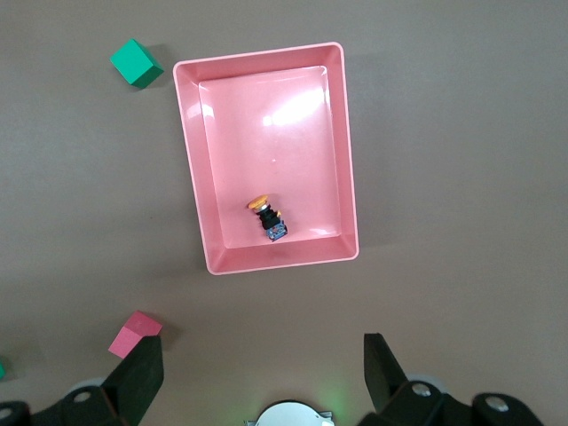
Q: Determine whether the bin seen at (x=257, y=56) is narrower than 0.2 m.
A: No.
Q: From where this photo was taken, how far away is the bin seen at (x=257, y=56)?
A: Around 19.3 in.
